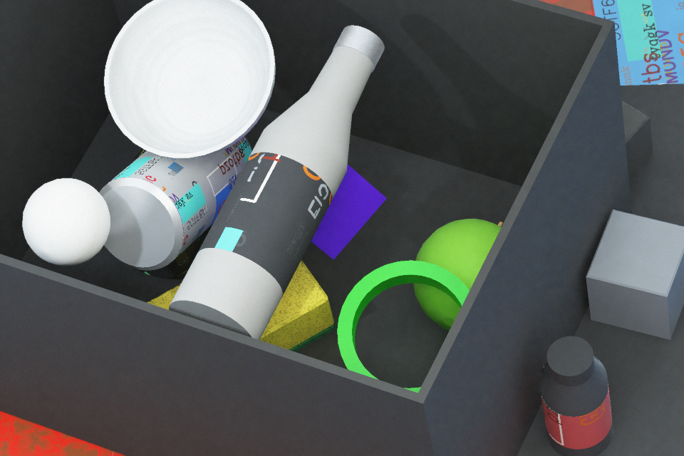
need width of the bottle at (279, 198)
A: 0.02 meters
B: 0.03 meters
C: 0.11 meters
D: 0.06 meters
D: 0.06 meters
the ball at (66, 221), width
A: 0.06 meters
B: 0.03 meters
A: 0.06 meters
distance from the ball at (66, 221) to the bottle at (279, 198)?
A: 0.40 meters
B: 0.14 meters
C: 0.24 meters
B: 0.14 meters
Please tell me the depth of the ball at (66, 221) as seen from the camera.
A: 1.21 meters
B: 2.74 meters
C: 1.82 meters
C: 1.82 meters
